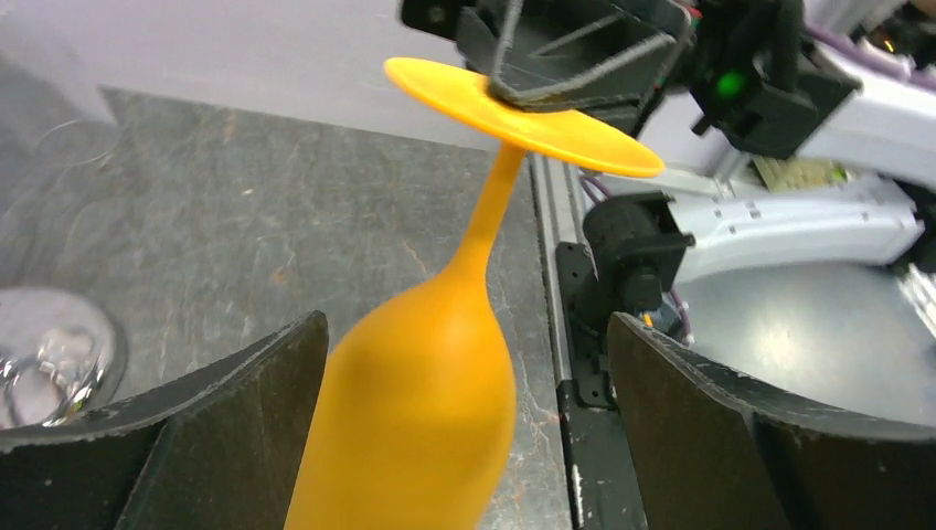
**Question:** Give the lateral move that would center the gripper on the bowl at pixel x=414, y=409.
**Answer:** 1.6 cm to the left

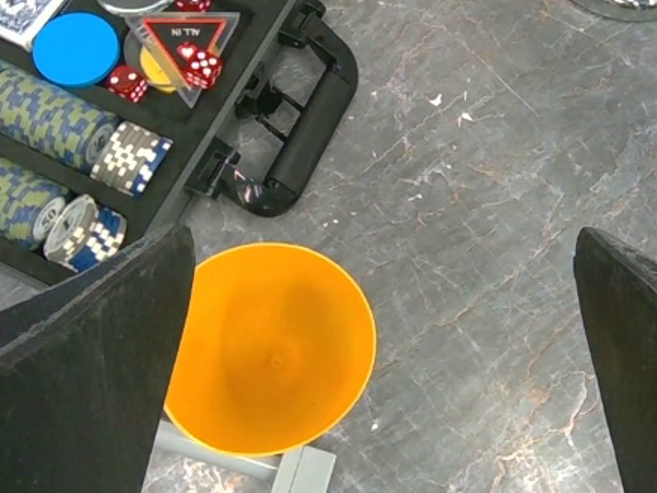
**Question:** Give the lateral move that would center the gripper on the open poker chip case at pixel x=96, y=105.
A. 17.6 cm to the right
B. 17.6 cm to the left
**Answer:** B

